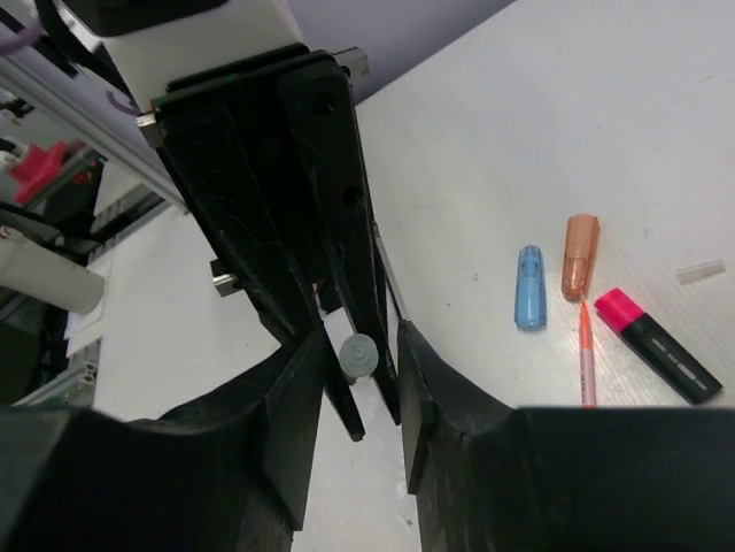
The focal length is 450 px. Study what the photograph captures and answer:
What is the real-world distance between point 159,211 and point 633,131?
80.9 centimetres

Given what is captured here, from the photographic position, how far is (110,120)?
677 millimetres

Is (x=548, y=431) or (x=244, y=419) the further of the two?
(x=244, y=419)

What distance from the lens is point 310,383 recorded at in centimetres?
11.4

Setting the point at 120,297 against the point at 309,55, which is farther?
the point at 120,297

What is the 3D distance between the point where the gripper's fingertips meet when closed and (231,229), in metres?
0.054

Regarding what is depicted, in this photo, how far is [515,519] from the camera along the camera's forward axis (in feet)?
0.100

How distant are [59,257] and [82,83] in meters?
0.309

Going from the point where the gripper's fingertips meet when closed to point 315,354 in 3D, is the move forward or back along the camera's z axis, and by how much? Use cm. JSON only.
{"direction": "back", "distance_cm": 2.7}

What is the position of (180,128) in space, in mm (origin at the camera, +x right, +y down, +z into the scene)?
(-59, -43, 134)

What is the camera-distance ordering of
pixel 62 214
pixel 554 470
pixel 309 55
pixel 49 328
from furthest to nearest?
pixel 49 328, pixel 62 214, pixel 309 55, pixel 554 470

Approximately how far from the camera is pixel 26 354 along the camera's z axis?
1.781 meters

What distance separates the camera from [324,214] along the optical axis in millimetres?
152

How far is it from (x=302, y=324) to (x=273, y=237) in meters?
0.032

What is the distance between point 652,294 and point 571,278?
66 millimetres

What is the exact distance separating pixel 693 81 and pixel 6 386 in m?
2.165

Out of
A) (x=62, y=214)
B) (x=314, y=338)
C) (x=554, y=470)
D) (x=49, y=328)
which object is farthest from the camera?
(x=49, y=328)

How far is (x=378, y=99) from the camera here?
2.298ft

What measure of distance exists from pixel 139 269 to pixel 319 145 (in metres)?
0.772

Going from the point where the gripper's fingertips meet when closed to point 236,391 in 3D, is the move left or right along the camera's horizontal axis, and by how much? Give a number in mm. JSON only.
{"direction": "left", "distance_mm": 21}

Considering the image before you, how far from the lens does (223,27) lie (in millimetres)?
142

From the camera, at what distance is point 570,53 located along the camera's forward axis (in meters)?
0.551

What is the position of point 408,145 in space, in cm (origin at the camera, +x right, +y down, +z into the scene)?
(4.2, -17.4, 61.6)

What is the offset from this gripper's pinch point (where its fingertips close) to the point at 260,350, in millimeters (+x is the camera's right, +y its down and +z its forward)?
(-143, 79, 421)

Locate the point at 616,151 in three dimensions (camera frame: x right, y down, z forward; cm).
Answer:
(24.4, -12.4, 45.7)

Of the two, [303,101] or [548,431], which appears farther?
[303,101]

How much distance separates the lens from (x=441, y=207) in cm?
53.5
